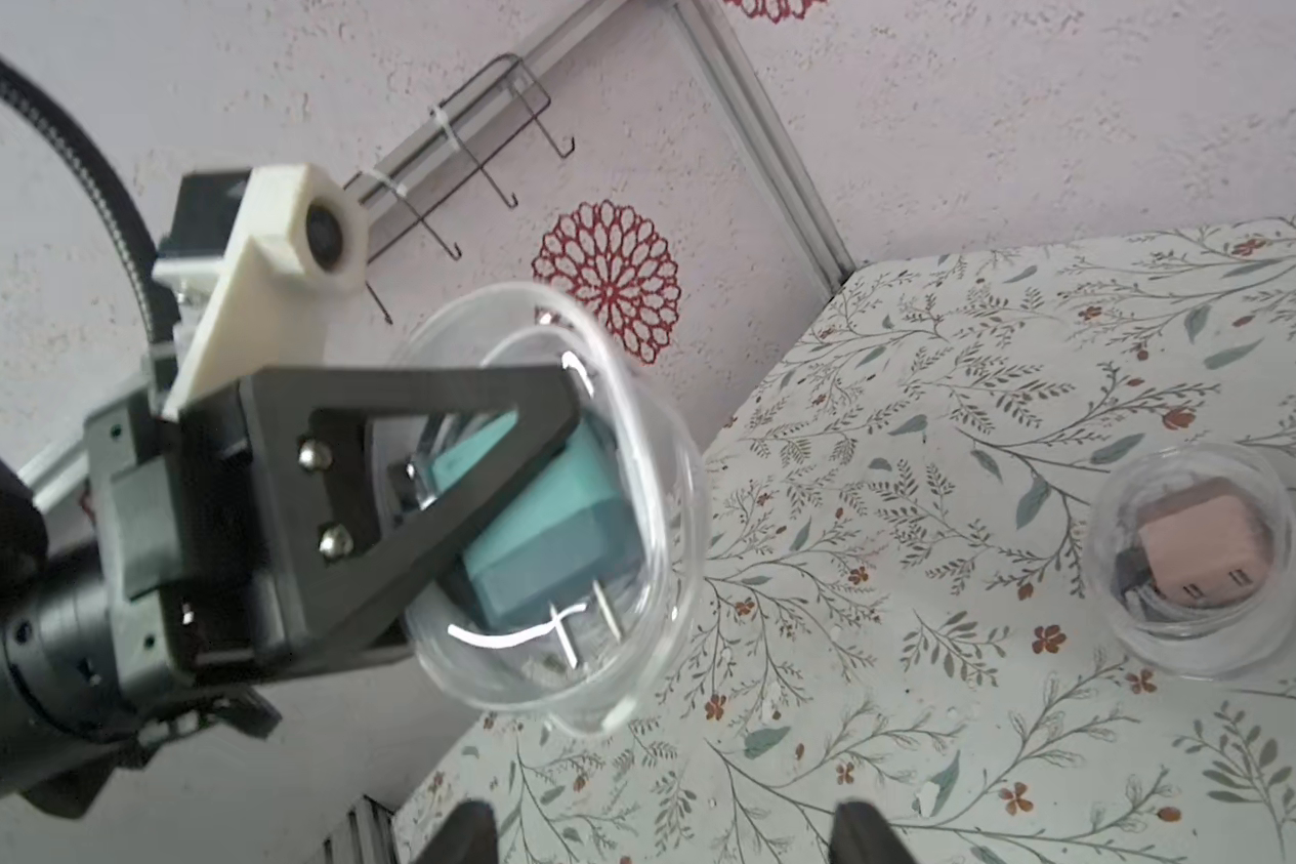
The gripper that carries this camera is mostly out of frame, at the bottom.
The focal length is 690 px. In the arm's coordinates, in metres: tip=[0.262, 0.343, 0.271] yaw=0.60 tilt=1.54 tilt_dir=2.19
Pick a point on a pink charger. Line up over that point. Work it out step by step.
Pink charger: at (1196, 559)
Spot straight below the gripper: below the image
Gap right in the image ≈ 0.132 m
Gap up in the image ≈ 0.193 m
Image right, in the arm's axes = (cos(yaw), sin(yaw)) = (cos(0.60), sin(0.60)) = (0.825, 0.565)
Image up, in the arm's axes = (-sin(yaw), cos(yaw)) = (-0.565, 0.825)
Move = gap right × image right + gap up × image up = 0.132 × (0.825, 0.565) + 0.193 × (-0.565, 0.825) = (0.000, 0.234) m
Target = tip + move = (0.262, 0.343) + (0.000, 0.234) = (0.262, 0.577) m
Distance to move = √(0.000² + 0.234²) = 0.234 m
Lined up already (within 0.02 m)? 0.234 ≥ 0.02, so no
